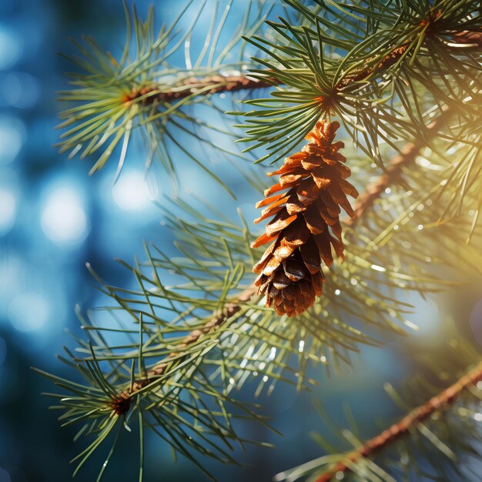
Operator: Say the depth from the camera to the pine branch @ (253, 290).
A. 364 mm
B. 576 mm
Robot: A. 364 mm
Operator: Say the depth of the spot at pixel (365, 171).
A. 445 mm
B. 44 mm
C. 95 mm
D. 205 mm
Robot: A. 445 mm
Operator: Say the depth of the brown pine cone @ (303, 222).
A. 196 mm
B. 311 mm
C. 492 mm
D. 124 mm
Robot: B. 311 mm
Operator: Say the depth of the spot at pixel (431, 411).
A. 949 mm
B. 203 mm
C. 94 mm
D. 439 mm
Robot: D. 439 mm
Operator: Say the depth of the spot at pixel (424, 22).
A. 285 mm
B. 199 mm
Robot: A. 285 mm
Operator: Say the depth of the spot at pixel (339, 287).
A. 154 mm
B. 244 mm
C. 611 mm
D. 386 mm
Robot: D. 386 mm
